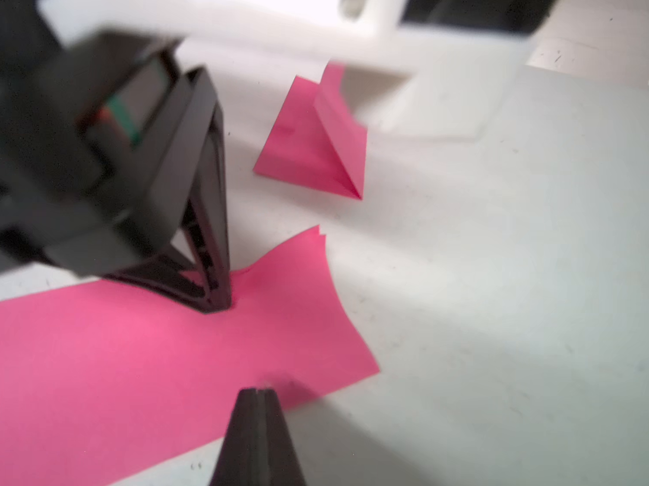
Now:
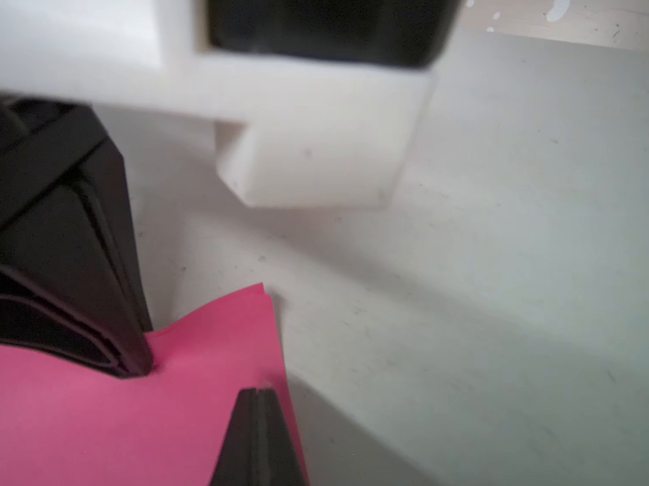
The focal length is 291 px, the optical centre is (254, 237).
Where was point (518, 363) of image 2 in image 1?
[501, 341]
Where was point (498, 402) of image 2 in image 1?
[488, 374]
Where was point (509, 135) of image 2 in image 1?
[480, 144]
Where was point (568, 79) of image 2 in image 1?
[524, 96]
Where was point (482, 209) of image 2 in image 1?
[463, 209]
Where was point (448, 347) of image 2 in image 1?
[444, 329]
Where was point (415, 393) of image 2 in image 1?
[419, 370]
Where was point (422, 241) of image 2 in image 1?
[415, 236]
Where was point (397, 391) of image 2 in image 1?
[405, 369]
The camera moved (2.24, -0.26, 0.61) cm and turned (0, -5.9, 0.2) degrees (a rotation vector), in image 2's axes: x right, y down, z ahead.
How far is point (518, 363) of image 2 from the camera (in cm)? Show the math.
Match in image 1: (501, 341)
Lens distortion: small, but non-square pixels can throw off triangulation
Estimated depth ≈ 11.7 cm
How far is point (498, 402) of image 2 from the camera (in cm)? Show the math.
Match in image 1: (488, 374)
Lens distortion: small, but non-square pixels can throw off triangulation
Estimated depth ≈ 10.9 cm
